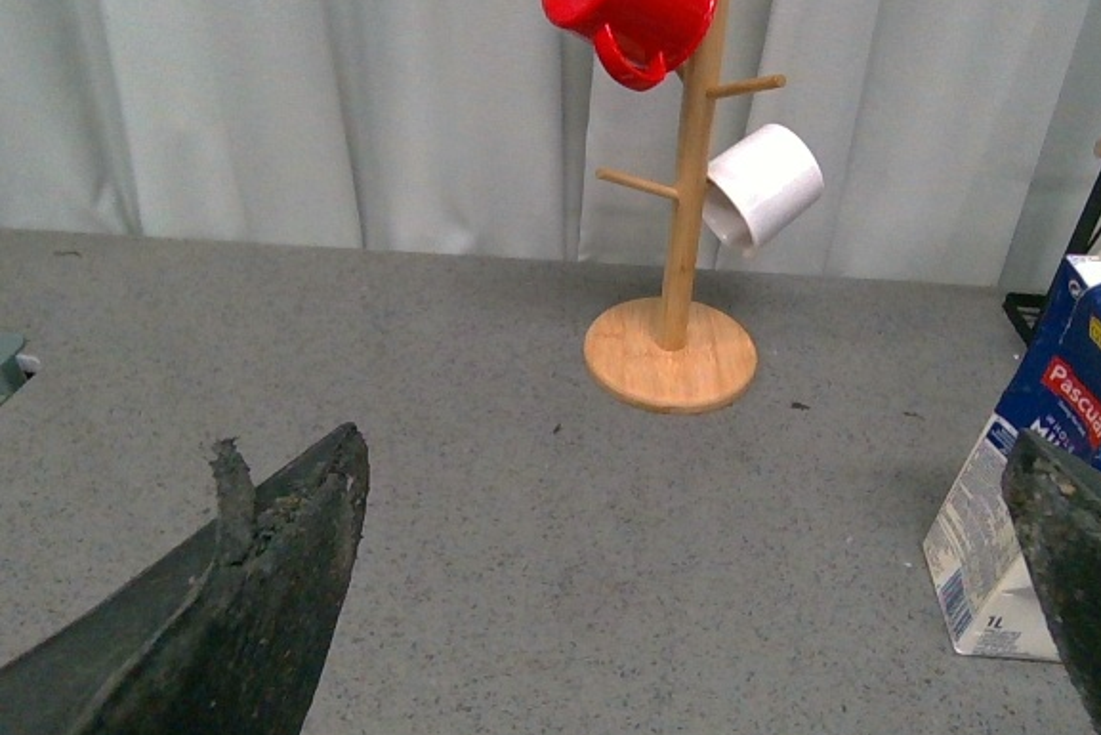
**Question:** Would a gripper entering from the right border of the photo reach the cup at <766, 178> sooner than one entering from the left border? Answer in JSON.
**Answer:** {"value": "yes"}

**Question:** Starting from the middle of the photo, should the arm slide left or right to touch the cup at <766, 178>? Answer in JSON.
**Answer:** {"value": "right"}

